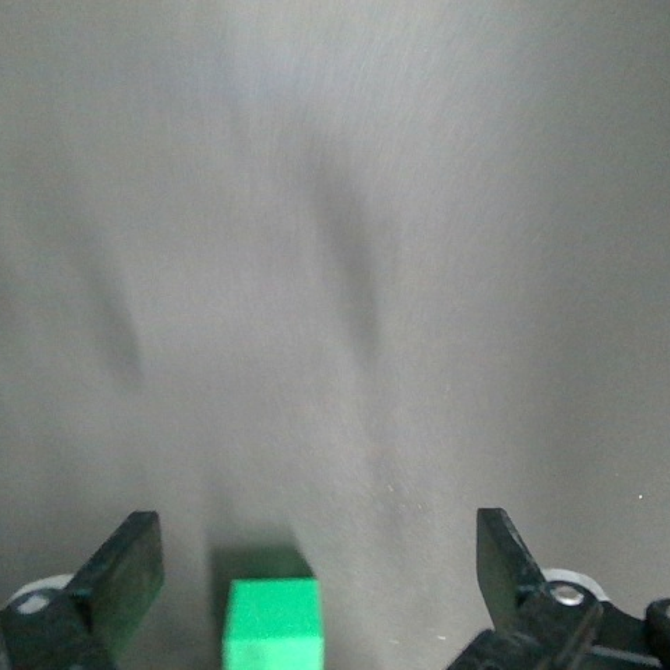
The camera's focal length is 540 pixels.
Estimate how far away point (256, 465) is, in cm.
21.9
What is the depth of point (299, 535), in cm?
22.8
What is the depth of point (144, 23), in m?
0.179
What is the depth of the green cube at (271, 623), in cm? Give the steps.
Physical span ≈ 3.7 cm
Endpoints: (225, 623), (321, 623)
Span in pixels = 321 - 225 = 96 px
Distance = focal length × physical span / span in pixels = 540 × 3.7 / 96 = 20.8 cm
